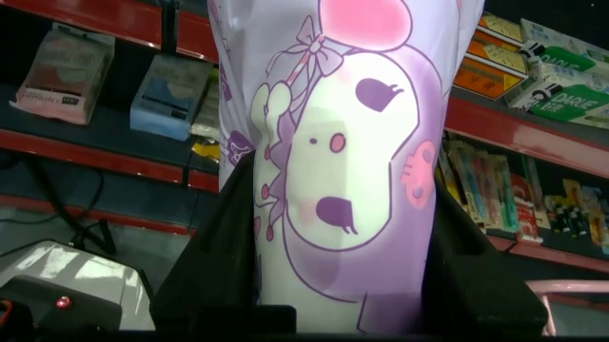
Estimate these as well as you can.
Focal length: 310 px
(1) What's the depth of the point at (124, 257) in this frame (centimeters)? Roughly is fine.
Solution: 102
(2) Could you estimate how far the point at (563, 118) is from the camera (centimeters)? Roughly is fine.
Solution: 40
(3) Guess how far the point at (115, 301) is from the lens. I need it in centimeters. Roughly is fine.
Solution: 79
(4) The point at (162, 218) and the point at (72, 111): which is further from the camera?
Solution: point at (162, 218)
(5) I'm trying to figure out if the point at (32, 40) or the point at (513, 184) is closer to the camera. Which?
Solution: point at (32, 40)
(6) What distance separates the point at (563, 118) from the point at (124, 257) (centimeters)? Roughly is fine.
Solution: 116
